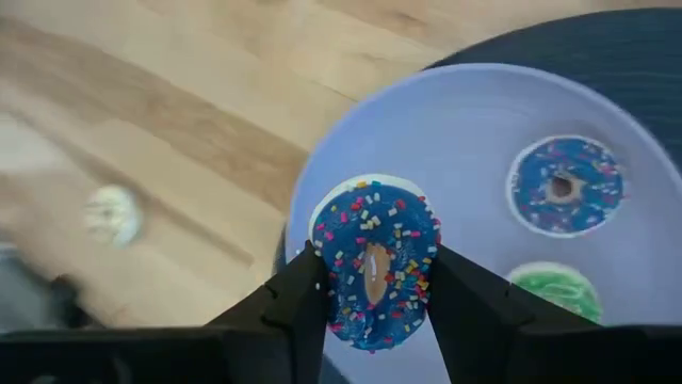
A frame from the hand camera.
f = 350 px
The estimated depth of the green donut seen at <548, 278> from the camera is 165 millimetres.
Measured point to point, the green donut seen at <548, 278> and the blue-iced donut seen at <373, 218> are 124 millimetres apart.
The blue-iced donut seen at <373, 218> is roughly 28 millimetres across.
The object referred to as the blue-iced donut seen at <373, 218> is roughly 46 millimetres long.
